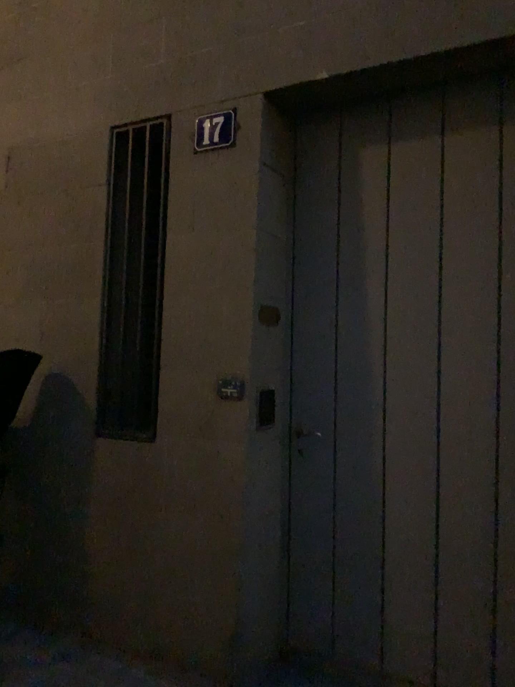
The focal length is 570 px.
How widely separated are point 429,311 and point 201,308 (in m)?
0.91

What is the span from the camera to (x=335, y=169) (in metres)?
2.38

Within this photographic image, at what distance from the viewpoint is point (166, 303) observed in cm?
245

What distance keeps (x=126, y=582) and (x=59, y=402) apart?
0.87 m

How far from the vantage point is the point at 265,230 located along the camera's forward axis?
92.4 inches

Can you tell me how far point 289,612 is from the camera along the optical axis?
242 cm

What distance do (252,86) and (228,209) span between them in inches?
19.9

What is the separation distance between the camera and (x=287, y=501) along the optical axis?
7.95 ft

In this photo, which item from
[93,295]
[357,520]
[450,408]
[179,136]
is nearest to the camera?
[450,408]

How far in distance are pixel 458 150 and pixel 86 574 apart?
2.38 meters

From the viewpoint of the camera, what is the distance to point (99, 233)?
267 centimetres

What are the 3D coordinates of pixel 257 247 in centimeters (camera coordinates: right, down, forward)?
(0, -36, 231)

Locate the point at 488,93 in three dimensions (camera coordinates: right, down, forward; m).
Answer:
(0.85, -0.88, 2.09)

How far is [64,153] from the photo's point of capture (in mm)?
2842

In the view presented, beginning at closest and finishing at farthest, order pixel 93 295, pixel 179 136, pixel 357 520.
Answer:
pixel 357 520, pixel 179 136, pixel 93 295

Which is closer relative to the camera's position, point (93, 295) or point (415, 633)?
point (415, 633)

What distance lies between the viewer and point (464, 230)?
212 centimetres

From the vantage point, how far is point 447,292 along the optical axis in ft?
7.05

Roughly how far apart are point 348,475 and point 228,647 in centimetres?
80

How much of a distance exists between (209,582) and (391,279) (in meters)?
1.39

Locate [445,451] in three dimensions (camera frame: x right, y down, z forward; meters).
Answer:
(0.71, 0.43, 2.14)

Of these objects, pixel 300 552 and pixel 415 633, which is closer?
pixel 415 633
